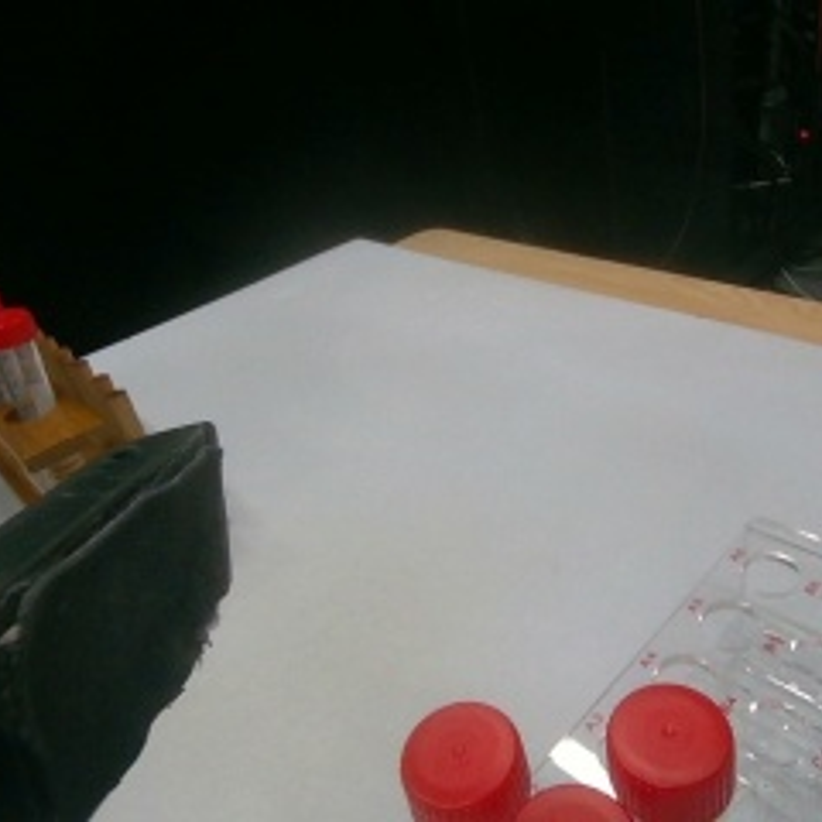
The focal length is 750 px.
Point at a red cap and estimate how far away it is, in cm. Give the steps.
Pixel: (464, 762)
Opposite edges: (402, 762), (525, 762)
Size in pixels = 525 - 402 = 123 px
Real size ≈ 2.0 cm
Distance from the camera = focal length · real size / size in pixels = 750 · 2.0 / 123 = 12.2 cm
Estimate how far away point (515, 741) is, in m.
0.124
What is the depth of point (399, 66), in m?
1.466
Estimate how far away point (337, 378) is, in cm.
51.7
